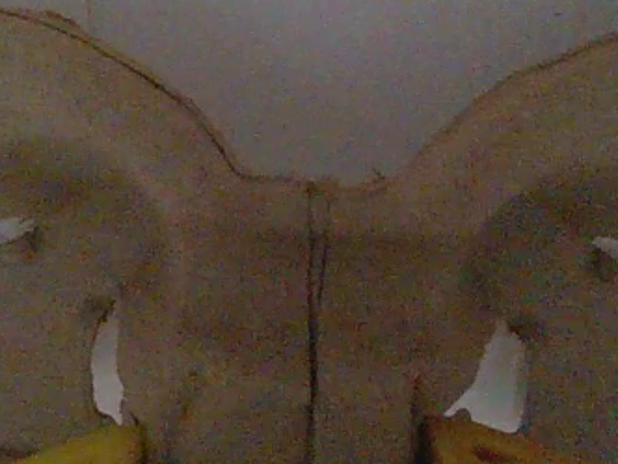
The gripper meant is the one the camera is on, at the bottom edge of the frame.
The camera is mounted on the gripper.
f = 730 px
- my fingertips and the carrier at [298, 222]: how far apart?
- 3.4 cm.
